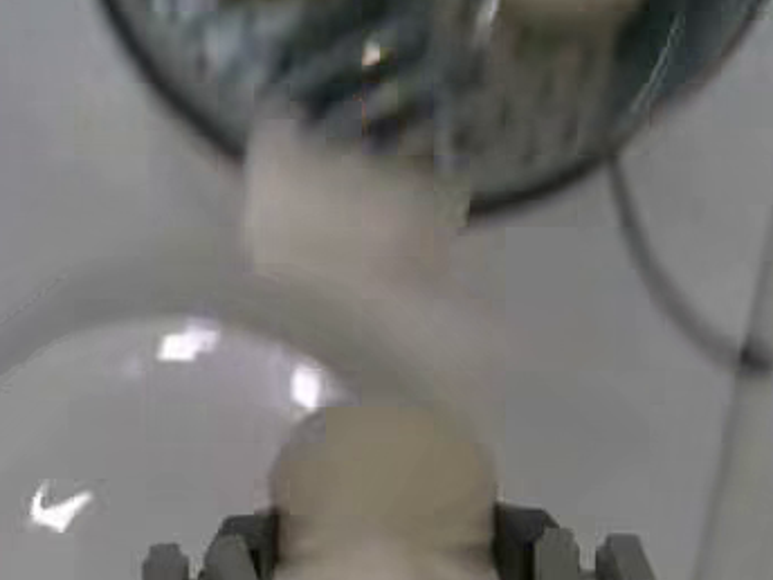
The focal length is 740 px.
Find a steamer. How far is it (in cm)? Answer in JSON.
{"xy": [430, 52], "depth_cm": 34.4}
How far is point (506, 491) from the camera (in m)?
0.487
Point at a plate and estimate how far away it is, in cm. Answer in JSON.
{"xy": [73, 547], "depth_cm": 44.0}
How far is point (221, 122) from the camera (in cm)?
31.4
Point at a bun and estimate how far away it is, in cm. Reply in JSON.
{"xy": [383, 495], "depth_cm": 21.7}
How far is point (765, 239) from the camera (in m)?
0.528
